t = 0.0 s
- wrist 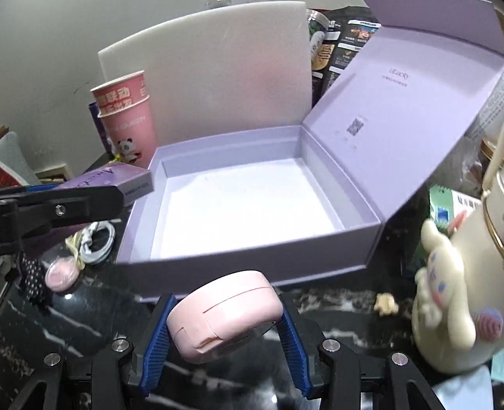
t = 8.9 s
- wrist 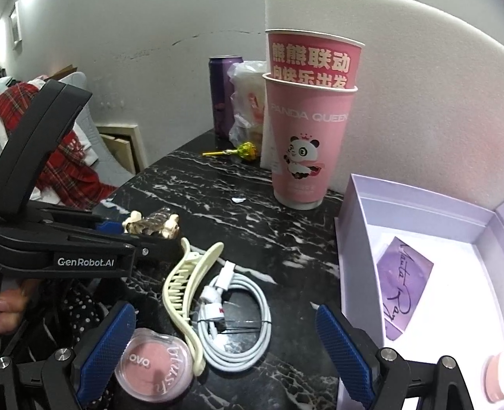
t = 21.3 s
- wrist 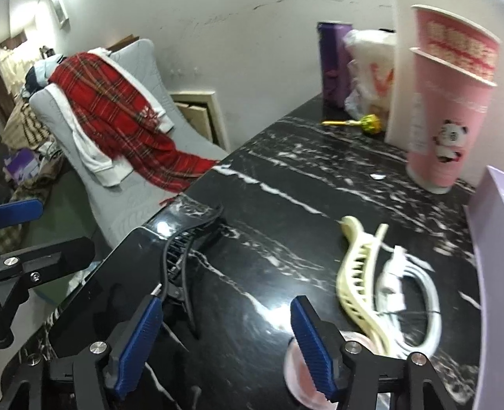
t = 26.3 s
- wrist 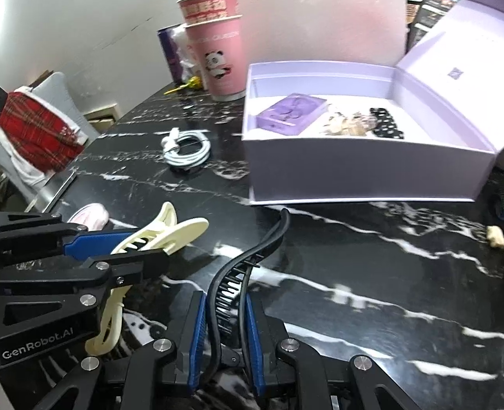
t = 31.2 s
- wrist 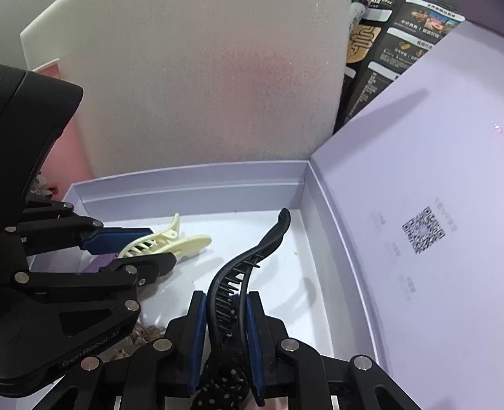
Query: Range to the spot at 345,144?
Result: Approximately 171 mm
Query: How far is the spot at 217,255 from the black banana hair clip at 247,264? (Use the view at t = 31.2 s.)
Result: Approximately 82 mm
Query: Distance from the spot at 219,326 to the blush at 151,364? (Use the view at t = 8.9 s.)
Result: Approximately 56 mm
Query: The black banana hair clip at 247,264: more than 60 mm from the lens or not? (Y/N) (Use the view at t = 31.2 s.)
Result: Y
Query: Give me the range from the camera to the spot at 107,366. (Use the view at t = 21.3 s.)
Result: Approximately 56 mm
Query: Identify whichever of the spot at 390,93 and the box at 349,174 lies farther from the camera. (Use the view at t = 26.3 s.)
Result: The spot at 390,93
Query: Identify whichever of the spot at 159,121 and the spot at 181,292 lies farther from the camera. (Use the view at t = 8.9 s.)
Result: The spot at 159,121
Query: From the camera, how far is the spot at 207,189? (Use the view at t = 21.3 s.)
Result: Approximately 245 mm
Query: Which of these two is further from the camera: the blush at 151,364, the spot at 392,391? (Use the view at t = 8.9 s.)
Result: The blush at 151,364
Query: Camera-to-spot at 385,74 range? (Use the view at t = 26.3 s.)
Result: Approximately 286 mm
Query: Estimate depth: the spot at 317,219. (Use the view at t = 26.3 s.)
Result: Approximately 173 mm
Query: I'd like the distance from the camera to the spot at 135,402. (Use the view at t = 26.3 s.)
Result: Approximately 41 mm
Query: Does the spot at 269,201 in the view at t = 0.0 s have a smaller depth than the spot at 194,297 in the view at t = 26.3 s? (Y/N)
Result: N
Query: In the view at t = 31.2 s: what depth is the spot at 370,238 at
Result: Approximately 124 mm
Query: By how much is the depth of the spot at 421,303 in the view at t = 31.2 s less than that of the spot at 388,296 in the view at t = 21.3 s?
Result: 43 mm
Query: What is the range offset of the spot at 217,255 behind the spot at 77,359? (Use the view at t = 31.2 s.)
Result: Approximately 138 mm
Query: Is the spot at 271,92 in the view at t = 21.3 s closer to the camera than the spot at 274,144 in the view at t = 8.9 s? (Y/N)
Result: N
